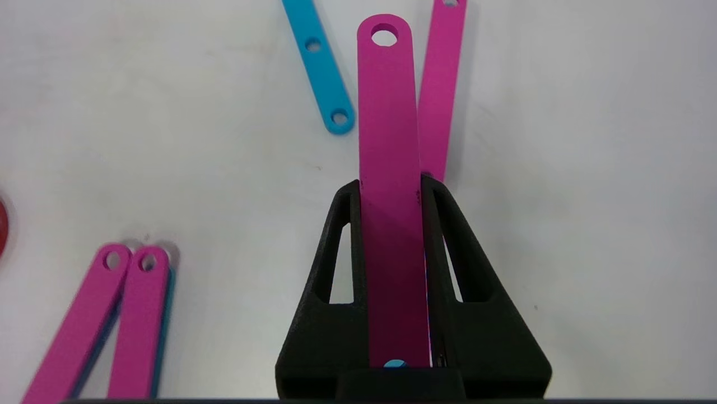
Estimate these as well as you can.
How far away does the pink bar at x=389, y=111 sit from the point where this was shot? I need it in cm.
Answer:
12.6 centimetres from the camera.
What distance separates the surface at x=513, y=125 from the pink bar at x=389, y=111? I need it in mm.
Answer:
116 millimetres or so.
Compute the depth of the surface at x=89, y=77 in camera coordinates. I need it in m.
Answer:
Roughly 0.227 metres.
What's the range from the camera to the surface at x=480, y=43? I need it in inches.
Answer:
I'd estimate 8.7 inches.
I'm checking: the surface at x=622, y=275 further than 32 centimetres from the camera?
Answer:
no
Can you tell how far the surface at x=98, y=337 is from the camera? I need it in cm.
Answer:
I'd estimate 18.5 centimetres.
